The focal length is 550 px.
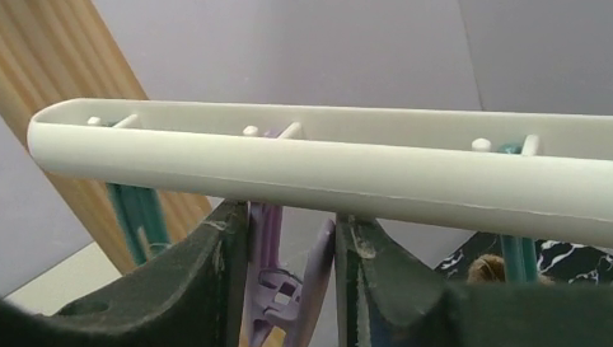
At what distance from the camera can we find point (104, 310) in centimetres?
7.3

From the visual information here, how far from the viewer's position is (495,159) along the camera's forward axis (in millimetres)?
104

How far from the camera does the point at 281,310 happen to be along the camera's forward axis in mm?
151

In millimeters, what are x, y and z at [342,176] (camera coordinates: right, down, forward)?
(8, 0, 115)

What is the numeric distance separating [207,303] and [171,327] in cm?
2.1

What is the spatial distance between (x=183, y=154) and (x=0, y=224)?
1.445ft

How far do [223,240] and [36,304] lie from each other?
47.1cm

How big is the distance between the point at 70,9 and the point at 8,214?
1.183 feet

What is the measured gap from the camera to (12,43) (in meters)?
0.180

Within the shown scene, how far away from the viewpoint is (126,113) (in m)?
0.147

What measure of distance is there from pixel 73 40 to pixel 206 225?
0.117 meters

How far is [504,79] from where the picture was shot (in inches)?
26.24

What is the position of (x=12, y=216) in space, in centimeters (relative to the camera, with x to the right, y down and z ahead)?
(-26.1, 3.8, 49.5)

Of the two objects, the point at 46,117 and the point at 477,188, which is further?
the point at 46,117

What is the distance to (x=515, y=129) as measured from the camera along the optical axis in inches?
4.43

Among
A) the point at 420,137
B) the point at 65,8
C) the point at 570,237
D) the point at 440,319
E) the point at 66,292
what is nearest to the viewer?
the point at 440,319

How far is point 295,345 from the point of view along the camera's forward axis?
156mm

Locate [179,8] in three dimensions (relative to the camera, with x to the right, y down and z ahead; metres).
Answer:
(-0.117, -0.154, 0.505)

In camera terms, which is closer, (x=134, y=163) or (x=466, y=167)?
(x=466, y=167)

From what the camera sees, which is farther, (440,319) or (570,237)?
(570,237)

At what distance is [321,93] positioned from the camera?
1.994 feet

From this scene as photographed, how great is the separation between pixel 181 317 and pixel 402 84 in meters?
0.614

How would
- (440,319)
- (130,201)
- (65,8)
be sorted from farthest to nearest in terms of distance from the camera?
1. (65,8)
2. (130,201)
3. (440,319)
